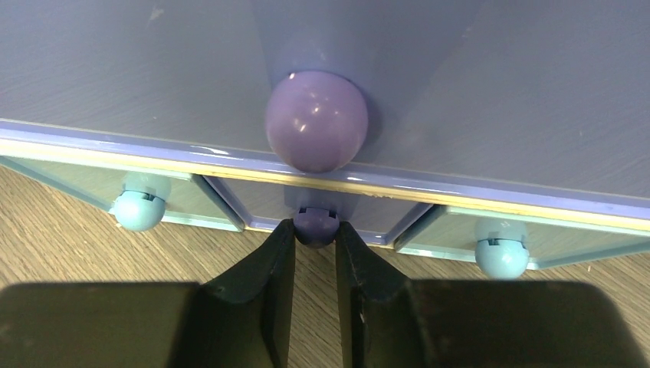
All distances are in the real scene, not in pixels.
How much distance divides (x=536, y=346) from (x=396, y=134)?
0.194 feet

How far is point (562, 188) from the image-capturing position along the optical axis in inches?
3.66

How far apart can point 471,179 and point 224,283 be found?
7.2cm

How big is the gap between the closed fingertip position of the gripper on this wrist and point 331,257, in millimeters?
29

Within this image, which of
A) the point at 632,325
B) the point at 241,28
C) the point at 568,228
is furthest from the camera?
the point at 632,325

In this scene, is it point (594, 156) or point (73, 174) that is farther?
point (73, 174)

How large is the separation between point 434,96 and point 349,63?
2.0cm

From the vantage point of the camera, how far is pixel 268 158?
3.85 inches

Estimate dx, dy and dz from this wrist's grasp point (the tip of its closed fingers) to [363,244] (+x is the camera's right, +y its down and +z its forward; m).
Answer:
(0.017, 0.001, -0.037)

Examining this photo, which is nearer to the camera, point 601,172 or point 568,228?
point 601,172

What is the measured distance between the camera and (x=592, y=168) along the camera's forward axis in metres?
0.085

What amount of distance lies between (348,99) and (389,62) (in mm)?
11

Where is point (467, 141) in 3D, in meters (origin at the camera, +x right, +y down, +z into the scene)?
(0.036, -0.012, 0.082)

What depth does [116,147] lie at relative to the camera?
0.099 metres

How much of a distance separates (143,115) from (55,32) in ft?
0.082

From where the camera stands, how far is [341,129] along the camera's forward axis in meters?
0.068

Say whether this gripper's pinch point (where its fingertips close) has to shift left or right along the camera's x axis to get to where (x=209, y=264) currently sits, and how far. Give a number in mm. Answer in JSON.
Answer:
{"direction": "left", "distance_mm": 54}

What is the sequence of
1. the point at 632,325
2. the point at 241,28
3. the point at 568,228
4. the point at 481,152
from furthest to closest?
the point at 632,325
the point at 568,228
the point at 481,152
the point at 241,28

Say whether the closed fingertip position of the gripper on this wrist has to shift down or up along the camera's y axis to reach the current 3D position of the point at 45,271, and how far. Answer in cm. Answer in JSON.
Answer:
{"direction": "down", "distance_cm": 2.5}

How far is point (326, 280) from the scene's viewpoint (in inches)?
6.58

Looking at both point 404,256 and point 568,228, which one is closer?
point 568,228

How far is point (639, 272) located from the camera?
6.64 inches

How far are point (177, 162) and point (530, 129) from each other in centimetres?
9.4

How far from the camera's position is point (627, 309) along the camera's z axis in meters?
0.162

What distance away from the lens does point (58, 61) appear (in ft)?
0.251

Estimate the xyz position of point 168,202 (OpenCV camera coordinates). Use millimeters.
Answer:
(-66, 6, 142)

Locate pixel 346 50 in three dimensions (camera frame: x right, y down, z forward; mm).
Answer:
(5, -27, 64)
